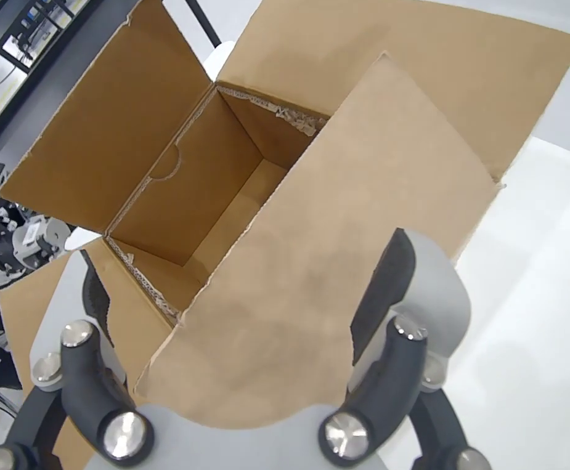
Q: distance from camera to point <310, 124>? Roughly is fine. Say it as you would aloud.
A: Twenty-nine centimetres
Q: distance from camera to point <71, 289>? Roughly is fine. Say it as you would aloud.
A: Eight centimetres
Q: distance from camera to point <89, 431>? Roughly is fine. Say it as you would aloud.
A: Six centimetres
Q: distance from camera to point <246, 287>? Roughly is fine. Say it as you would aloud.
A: Seventeen centimetres
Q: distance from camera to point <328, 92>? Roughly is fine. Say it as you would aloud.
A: Twenty-seven centimetres
